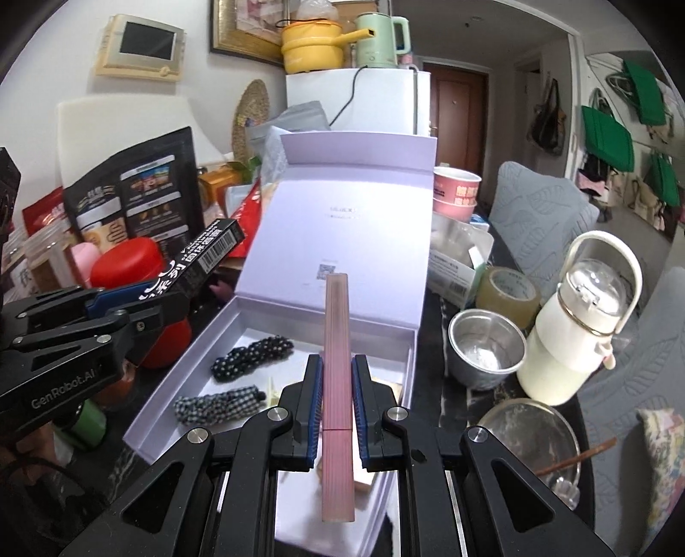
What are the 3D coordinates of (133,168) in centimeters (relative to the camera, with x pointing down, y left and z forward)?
(-16.9, 27.6, 24.9)

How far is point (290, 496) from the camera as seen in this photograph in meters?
0.17

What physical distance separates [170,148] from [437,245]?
0.41 meters

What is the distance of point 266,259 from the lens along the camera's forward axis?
318 millimetres

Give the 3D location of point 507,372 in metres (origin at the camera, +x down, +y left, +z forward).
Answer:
(0.078, -0.166, 0.208)

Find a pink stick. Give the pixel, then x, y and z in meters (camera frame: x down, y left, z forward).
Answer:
[338, 386], at (0.041, -0.001, 0.111)

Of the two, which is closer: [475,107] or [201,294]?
[201,294]

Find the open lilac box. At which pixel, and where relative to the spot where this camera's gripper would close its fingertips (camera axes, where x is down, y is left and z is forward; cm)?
(193, 373), offset (5.1, 15.5, 11.6)

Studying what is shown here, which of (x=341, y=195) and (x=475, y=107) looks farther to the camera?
(x=475, y=107)

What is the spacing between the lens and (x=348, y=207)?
322 mm

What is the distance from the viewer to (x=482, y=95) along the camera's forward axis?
7.668ft

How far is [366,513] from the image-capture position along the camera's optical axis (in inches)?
6.30

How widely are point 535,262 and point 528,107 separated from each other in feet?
8.30

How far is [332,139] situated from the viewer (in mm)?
324

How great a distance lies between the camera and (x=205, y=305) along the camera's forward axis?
389mm

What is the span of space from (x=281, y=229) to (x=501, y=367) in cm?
32.7

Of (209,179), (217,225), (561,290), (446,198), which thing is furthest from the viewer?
(209,179)

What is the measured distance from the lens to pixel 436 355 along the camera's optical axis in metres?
0.30

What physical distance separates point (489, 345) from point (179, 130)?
1.614ft
